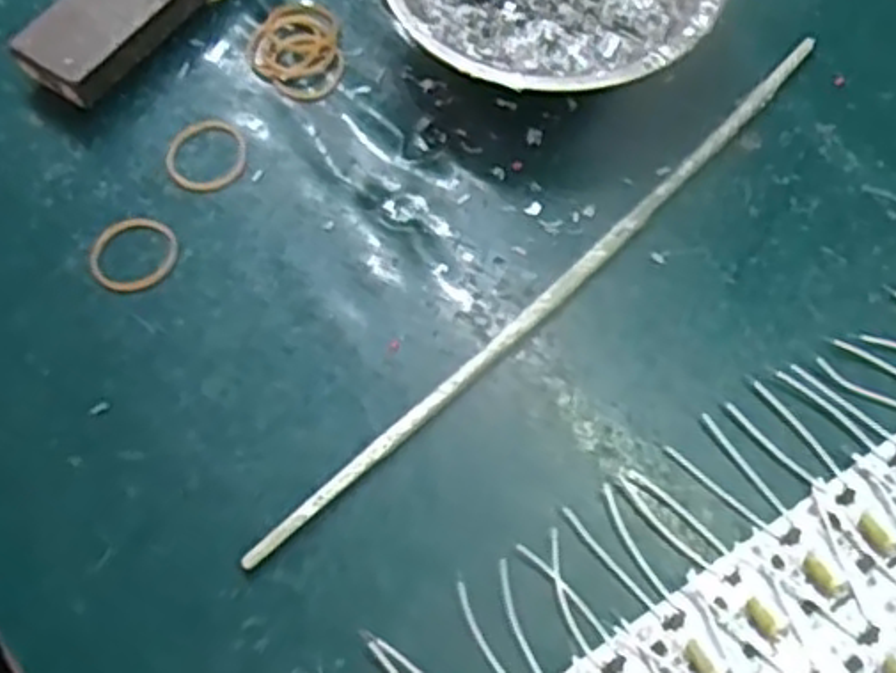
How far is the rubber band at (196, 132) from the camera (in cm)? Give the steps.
Edges: (165, 156), (246, 156)
True size ≈ 3.0 cm
Size in pixels = 246 - 165 = 81 px
Focal length ≈ 1030 px
Distance from the camera = focal length * true size / size in pixels = 1030 * 3.0 / 81 = 38.1 cm
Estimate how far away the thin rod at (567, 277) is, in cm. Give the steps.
Edges: (244, 571), (814, 44)
True size ≈ 26.8 cm
Size in pixels = sqrt((814 - 244)^2 + (571 - 44)^2) = 776 px
Distance from the camera = focal length * true size / size in pixels = 1030 * 26.8 / 776 = 35.6 cm
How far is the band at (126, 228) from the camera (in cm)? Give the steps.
Edges: (88, 257), (178, 257)
True size ≈ 3.2 cm
Size in pixels = 178 - 88 = 90 px
Distance from the camera = focal length * true size / size in pixels = 1030 * 3.2 / 90 = 36.6 cm
